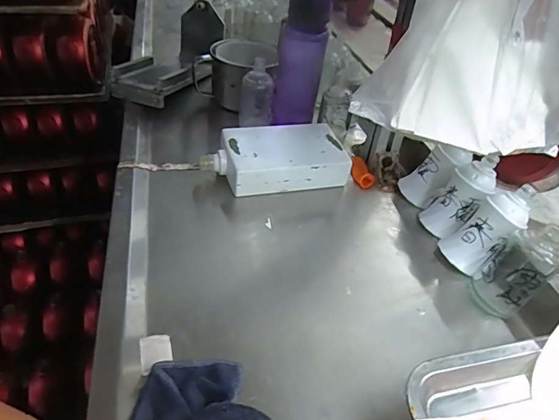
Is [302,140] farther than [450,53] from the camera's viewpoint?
Yes

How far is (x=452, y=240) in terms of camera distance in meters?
0.524

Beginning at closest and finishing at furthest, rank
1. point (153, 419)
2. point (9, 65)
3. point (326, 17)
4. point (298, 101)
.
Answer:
point (153, 419) → point (326, 17) → point (298, 101) → point (9, 65)

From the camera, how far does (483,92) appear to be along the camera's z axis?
0.415 meters

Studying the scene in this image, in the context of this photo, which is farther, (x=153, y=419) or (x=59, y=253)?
(x=59, y=253)

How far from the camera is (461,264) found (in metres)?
0.507

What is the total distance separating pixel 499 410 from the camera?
12.73 inches

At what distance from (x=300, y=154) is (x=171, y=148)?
0.795ft

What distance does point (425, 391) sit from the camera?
0.311 m

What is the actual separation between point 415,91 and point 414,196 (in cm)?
21.4

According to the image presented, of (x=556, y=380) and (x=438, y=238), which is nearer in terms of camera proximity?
(x=556, y=380)

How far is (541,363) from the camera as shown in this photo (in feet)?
1.144

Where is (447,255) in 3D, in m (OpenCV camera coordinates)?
(0.204, 0.055, 0.512)

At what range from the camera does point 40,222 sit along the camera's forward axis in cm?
110.0

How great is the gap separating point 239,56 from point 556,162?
56.9 cm

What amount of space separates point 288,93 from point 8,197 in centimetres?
78.0

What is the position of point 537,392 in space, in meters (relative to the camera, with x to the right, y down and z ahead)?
(0.208, 0.147, 0.339)

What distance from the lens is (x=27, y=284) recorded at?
3.391 ft

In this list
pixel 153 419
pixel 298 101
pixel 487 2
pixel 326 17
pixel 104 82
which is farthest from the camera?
pixel 104 82

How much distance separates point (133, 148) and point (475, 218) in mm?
490

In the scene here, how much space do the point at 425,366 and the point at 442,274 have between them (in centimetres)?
23.0

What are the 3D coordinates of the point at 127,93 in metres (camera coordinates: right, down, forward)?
(-0.265, -0.203, 0.733)

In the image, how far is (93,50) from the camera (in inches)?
34.48
